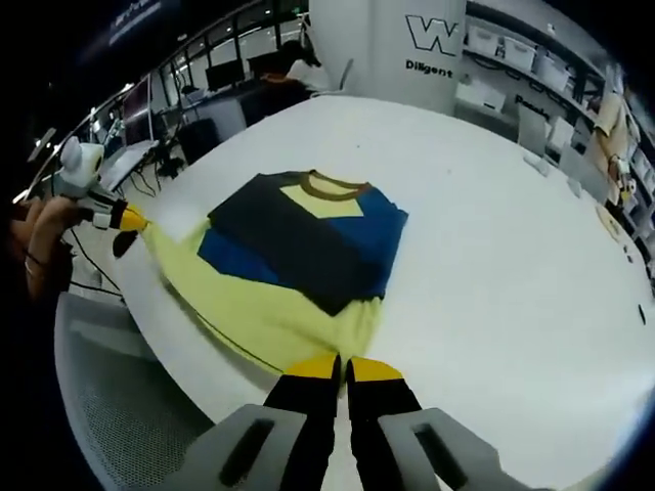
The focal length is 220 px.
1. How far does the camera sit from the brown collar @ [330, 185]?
~386 mm
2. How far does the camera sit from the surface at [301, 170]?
~432 mm
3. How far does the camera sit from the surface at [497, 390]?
~170 mm
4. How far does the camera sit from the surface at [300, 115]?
~702 mm
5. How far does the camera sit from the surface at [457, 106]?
~1522 mm
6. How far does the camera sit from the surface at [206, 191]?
~415 mm
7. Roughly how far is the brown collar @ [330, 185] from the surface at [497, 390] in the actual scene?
~419 mm
